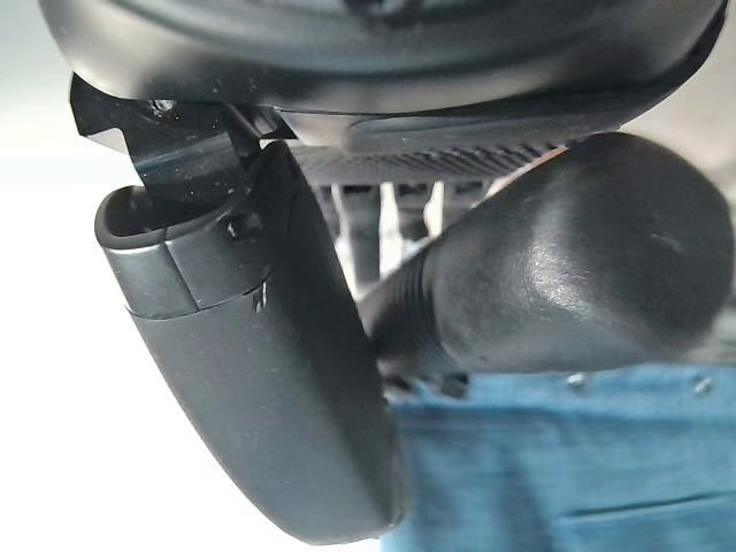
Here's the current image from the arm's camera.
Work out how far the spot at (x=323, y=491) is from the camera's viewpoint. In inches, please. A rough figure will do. Its depth is about 3 inches.
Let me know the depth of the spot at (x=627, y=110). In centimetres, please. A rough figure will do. The depth is 6 centimetres.
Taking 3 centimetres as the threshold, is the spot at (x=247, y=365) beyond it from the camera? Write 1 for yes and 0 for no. 1
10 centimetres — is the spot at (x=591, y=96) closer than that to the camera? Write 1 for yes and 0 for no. 1
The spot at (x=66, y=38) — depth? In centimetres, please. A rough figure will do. Depth: 4 centimetres.
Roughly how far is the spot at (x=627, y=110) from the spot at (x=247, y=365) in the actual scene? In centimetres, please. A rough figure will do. Estimated: 8 centimetres.
